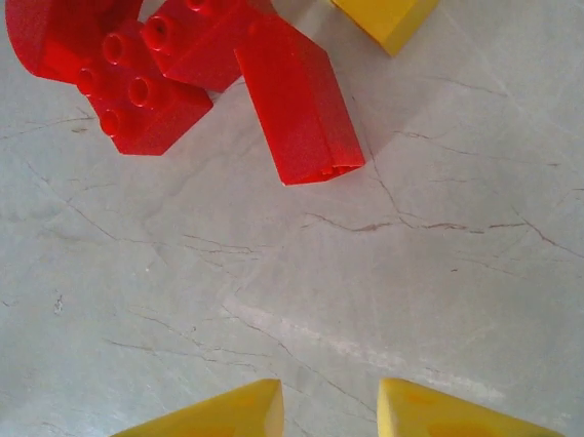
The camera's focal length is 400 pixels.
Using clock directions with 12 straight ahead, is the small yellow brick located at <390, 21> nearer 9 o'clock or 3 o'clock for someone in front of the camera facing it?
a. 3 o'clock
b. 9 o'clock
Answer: b. 9 o'clock
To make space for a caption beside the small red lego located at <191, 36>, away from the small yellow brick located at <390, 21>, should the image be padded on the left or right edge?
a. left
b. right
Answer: a. left
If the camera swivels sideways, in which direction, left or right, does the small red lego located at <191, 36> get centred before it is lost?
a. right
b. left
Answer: b. left
